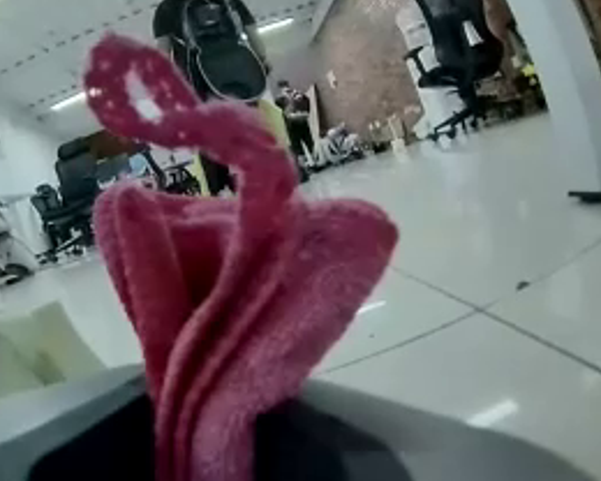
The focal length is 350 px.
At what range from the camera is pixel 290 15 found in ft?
18.424

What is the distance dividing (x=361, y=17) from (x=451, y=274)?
5.186m

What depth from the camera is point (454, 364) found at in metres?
0.215

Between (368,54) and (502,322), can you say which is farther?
(368,54)

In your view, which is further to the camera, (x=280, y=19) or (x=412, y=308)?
(x=280, y=19)

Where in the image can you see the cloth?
(218,320)

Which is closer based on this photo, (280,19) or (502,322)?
(502,322)

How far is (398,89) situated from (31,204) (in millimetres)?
5737

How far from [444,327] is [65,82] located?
6618 millimetres

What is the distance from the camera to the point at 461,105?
10.521 feet

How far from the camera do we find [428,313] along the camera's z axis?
0.290m

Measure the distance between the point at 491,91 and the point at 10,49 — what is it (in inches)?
214.29

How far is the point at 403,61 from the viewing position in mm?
4056

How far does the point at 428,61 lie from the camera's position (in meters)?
3.255

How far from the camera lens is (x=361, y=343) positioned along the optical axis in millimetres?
276

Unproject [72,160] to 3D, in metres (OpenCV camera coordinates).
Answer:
(-2.239, -0.770, 2.890)

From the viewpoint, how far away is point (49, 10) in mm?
2810

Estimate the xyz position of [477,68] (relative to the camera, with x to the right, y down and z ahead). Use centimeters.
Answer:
(114.7, -100.5, 200.8)
